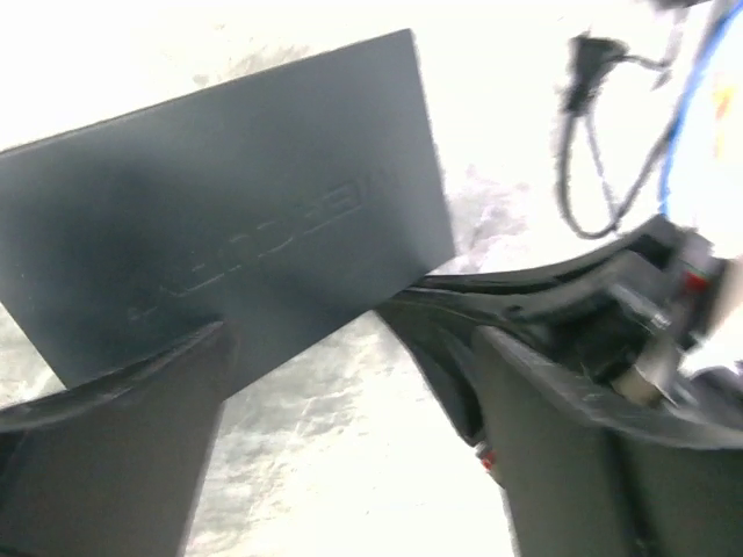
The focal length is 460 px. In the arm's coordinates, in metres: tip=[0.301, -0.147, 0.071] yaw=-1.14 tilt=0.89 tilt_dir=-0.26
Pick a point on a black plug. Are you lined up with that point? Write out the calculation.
Black plug: at (597, 57)
Where the gripper would land if lowered vertically: (305, 312)
Offset right in the picture ≈ 0.189 m
Offset up in the picture ≈ 0.116 m
Picture right, in the arm's axes = (cos(yaw), sin(yaw)) = (cos(-1.14), sin(-1.14)) = (0.418, -0.909)
Picture up, in the arm's axes = (-sin(yaw), cos(yaw)) = (0.909, 0.418)
Move = offset right × picture right + offset up × picture up = 0.189 × (0.418, -0.909) + 0.116 × (0.909, 0.418) = (0.184, -0.123) m
New position = tip + move = (0.301, -0.147) + (0.184, -0.123) = (0.485, -0.270) m
Distance to move = √(0.184² + (-0.123)²) = 0.221 m
Lined up (within 0.02 m)? 0.221 ≥ 0.02, so no
